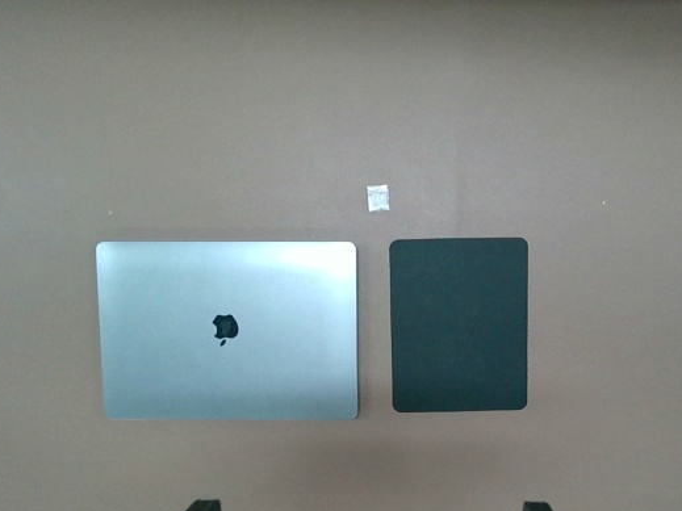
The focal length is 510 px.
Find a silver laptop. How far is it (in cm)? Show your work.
Location: (218, 329)
Edges: (100, 330), (356, 330)
Apparent size = 356 - 100 = 256 px
Physical size: about 30.4 cm
Distance = focal length * physical size / apparent size = 510 * 30.4 / 256 = 60.6 cm
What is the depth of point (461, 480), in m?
0.627
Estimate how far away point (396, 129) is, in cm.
58.6
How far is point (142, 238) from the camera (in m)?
0.595
